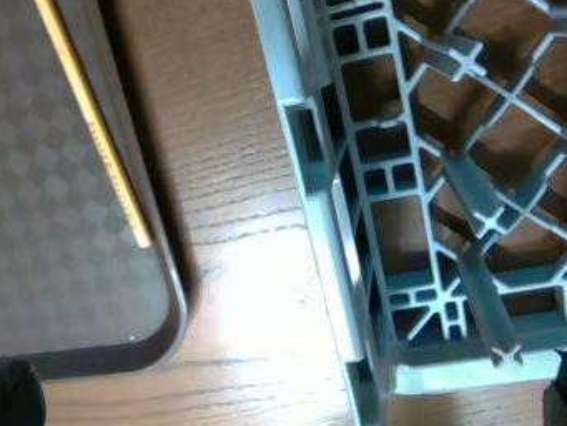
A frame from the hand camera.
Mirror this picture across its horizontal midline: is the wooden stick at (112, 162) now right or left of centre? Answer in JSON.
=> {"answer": "left"}
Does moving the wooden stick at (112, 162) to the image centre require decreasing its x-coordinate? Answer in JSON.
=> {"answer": "no"}
